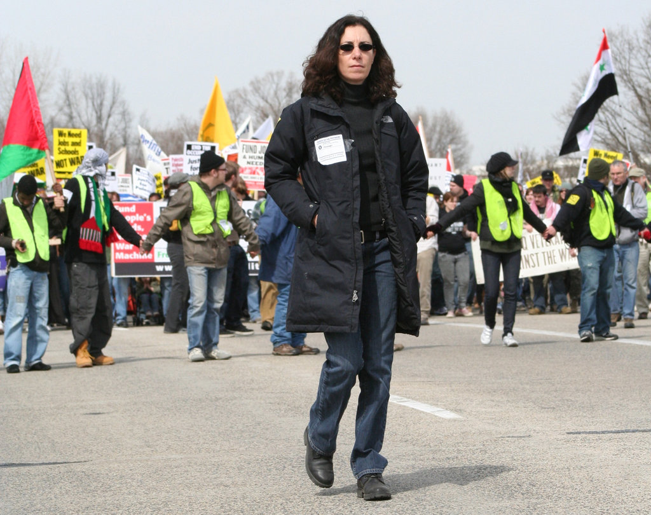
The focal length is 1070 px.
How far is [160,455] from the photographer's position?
5.95m

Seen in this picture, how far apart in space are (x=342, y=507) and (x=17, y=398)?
5.00 metres

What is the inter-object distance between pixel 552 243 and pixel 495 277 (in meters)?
7.72

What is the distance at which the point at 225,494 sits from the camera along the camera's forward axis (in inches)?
190

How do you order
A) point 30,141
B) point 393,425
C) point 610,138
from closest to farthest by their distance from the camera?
point 393,425 < point 30,141 < point 610,138

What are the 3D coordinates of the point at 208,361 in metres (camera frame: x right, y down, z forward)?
(-1.27, 1.12, 11.52)

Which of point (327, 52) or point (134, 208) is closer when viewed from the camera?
point (327, 52)

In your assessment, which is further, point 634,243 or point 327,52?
point 634,243

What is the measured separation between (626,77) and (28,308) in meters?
40.0

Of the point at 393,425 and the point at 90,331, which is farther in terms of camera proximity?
the point at 90,331

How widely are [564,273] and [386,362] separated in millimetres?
15176

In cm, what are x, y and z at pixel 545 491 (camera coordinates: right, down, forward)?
(97, 103, 468)

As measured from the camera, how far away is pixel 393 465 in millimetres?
5461

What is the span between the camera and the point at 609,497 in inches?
177

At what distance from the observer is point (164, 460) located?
580 centimetres

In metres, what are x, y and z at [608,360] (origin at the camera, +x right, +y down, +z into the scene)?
(2.74, 0.99, 10.30)

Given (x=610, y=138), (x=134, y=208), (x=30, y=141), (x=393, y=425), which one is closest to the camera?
(x=393, y=425)

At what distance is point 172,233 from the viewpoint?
53.2 feet

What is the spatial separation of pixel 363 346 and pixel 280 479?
85 centimetres

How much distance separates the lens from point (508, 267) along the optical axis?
39.6 ft

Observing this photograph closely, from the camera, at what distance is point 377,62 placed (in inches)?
193

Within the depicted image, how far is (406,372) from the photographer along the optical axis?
9.84m

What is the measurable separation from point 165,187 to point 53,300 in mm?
2656
